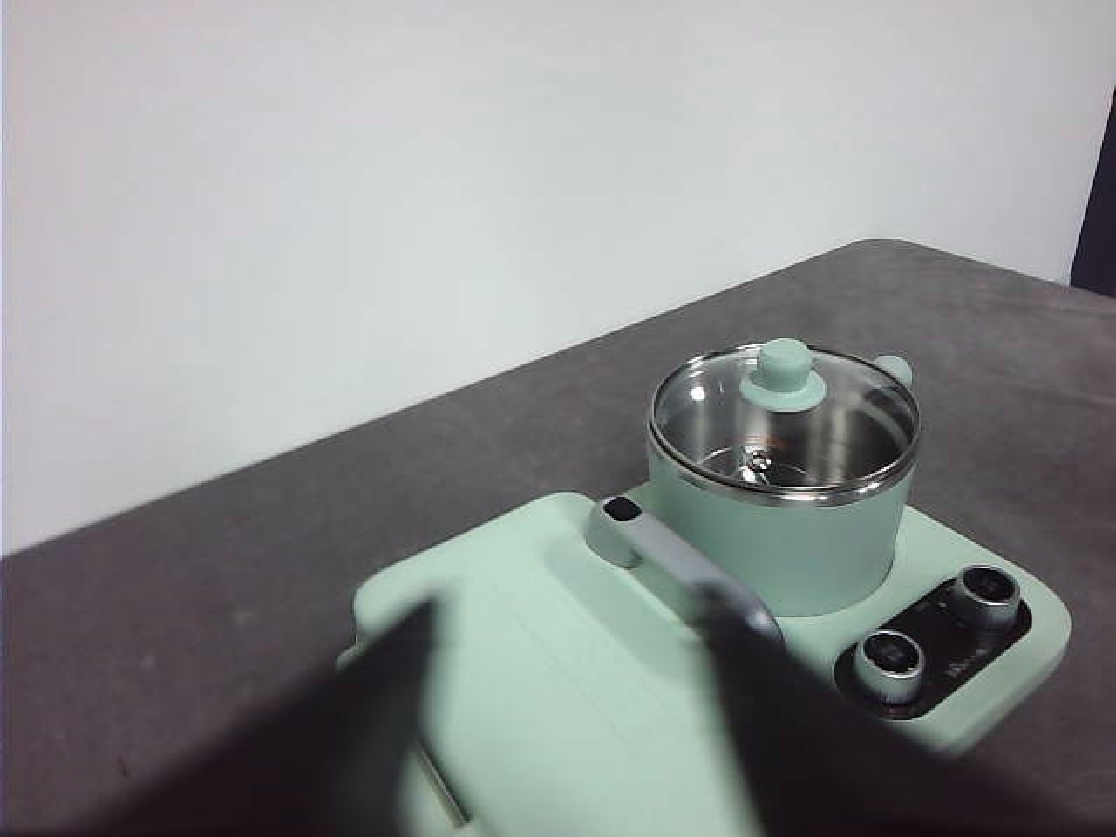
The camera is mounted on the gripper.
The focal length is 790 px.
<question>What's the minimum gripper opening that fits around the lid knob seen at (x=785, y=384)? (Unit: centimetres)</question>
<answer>3.7cm</answer>
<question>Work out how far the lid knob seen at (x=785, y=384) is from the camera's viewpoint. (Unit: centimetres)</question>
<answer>45.1cm</answer>
